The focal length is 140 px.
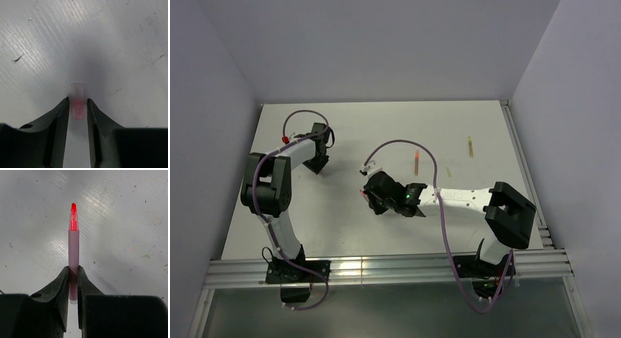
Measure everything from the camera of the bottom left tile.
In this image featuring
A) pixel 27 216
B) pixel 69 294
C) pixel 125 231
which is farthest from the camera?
pixel 27 216

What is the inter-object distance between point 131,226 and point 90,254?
7.5 cm

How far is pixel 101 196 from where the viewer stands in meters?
0.208

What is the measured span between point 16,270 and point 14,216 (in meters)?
0.096

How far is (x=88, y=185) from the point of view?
20.8 centimetres

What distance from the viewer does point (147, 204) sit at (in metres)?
0.199

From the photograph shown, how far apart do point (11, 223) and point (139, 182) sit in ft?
0.705

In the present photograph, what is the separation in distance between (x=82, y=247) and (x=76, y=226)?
90mm

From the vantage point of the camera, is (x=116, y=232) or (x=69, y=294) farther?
(x=116, y=232)

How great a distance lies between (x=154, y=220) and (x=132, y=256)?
5.9 centimetres

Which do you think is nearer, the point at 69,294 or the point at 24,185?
the point at 69,294

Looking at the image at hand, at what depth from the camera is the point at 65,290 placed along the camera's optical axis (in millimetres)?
85

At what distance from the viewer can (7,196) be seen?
22.9 cm

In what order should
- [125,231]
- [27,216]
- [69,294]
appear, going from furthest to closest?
[27,216]
[125,231]
[69,294]

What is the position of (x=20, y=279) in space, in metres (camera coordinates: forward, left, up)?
(0.244, 0.115, -0.047)

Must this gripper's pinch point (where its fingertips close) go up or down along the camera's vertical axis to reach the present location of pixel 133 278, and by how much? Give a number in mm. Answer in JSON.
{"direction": "down", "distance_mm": 20}

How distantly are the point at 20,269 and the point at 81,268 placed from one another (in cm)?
15.2

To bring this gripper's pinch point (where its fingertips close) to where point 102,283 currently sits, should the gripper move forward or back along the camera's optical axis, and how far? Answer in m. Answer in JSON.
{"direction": "forward", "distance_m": 0.074}

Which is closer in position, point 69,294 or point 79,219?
point 69,294

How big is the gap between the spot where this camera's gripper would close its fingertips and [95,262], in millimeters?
77

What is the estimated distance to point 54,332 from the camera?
63mm

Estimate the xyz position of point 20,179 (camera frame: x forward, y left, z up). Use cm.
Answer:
(22.3, 10.6, 12.5)

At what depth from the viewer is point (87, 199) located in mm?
211

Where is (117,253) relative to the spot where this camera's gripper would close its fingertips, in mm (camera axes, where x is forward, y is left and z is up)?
(65, -63, 18)

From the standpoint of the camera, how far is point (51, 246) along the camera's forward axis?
22.8cm

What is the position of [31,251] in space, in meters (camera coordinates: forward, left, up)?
(0.235, 0.090, 0.004)

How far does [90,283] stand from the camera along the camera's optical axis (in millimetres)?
99
